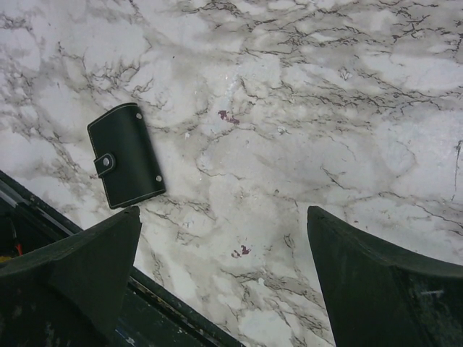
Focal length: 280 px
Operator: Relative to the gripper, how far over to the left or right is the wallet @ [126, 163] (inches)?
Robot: left: 4.4 inches
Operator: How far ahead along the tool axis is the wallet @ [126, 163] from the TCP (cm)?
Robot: ~12.9 centimetres
